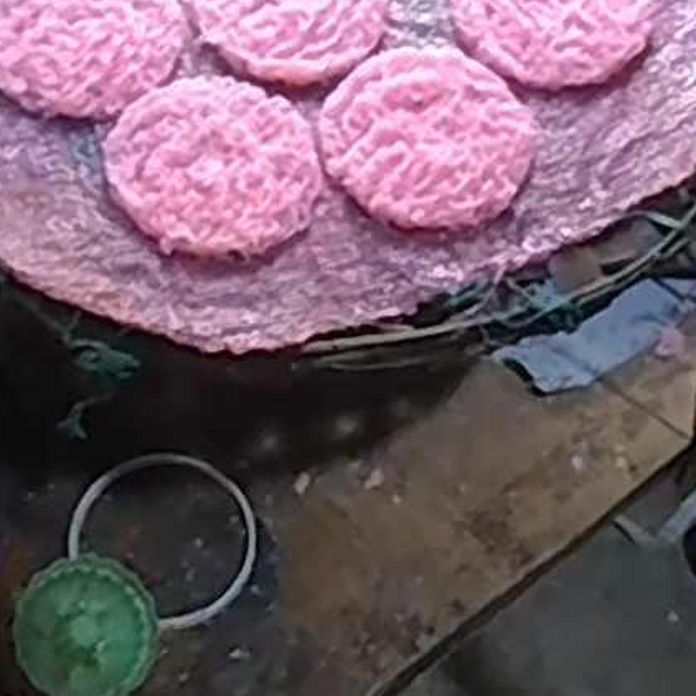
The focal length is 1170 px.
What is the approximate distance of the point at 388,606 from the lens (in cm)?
56.3

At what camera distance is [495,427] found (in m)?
0.618

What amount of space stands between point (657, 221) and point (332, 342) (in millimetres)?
127

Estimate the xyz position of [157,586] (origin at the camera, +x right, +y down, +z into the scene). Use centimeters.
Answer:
(-9.3, 11.5, 56.8)

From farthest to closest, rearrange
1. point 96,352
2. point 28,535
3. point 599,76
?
1. point 28,535
2. point 599,76
3. point 96,352

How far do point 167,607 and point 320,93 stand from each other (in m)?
0.260

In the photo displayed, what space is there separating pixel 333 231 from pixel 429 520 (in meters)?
0.217

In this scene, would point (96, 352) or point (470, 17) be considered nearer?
point (96, 352)

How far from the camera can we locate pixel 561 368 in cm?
62.7

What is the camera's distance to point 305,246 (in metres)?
0.417

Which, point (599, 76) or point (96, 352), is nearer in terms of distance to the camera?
point (96, 352)

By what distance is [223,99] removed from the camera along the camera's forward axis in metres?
0.440

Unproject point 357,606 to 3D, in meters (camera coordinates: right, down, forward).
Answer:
(0.004, 0.124, 0.567)

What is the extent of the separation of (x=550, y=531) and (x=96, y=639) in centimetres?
22.8

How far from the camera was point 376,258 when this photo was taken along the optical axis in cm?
41.6

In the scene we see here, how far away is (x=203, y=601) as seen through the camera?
1.854 ft

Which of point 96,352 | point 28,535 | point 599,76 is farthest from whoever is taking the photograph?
point 28,535

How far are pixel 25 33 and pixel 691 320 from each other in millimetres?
388

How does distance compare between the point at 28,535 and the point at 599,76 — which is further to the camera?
the point at 28,535

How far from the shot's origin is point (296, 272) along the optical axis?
0.412 metres

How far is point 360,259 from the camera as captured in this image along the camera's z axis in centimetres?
41.5

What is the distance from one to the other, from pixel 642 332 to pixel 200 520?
0.259 m

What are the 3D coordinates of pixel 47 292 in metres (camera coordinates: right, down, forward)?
(-0.101, -0.019, 0.391)
